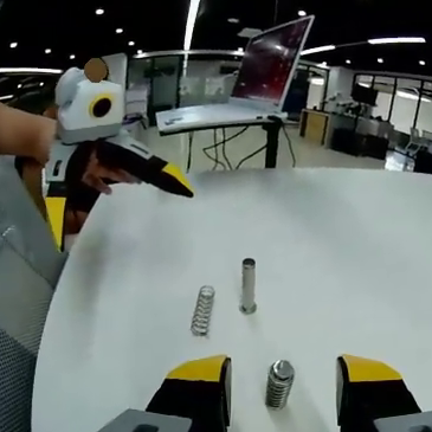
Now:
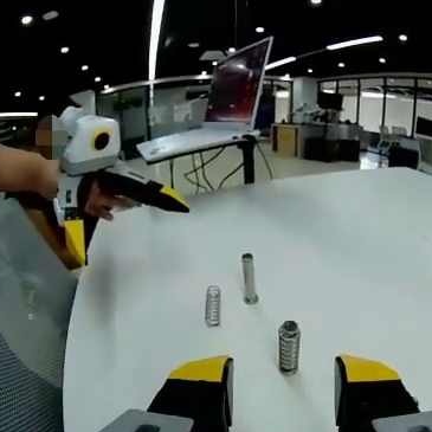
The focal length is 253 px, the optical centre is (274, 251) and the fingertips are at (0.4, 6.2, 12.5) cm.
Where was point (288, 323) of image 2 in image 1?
[281, 364]
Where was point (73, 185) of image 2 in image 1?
[66, 154]
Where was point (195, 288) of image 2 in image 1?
[189, 284]
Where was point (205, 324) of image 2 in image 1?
[190, 332]
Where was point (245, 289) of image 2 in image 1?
[243, 296]
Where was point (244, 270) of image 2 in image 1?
[243, 277]
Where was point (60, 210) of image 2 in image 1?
[46, 183]
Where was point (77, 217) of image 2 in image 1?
[62, 192]
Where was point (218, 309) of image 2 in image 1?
[209, 314]
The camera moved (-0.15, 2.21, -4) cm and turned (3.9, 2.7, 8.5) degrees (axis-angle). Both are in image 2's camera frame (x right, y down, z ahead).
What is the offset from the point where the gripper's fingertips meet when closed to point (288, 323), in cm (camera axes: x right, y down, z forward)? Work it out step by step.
Match in image 1: (281, 364)
Lens distortion: small
Corrected for the turn = (281, 364) rotated by (-3.9, -2.7, -8.5) degrees = (288, 384)
Shift in y = 384 - 323 = 61 px
Pixels from centre = 384 - 251 = 133 px
Depth = (focal length · move down - pixels from centre · move ahead) / shift = (253 · 2.21 - 133 · (-4)) / 61 = (559.13 - (-532)) / 61 = 1091.13 / 61 = 17.9 cm
Right of the camera ≈ 1.0 cm
Down from the camera ≈ 5.3 cm
From the fingertips = (right, down, depth) - fingertips = (1.0, 5.3, 17.9) - (0.4, 6.2, 12.5) = (0.6, -0.9, 5.4) cm
Between the fingers? no
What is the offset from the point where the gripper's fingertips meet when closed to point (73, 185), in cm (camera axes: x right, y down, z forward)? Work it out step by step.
Match in image 1: (66, 154)
Lens distortion: too large to triangulate
Depth by eye ≈ 20.2 cm
Right of the camera ≈ -21.7 cm
Down from the camera ≈ -7.1 cm
From the fingertips = (right, down, depth) - fingertips = (-21.7, -7.1, 20.2) - (0.4, 6.2, 12.5) = (-22.1, -13.3, 7.7) cm
Between the fingers? no
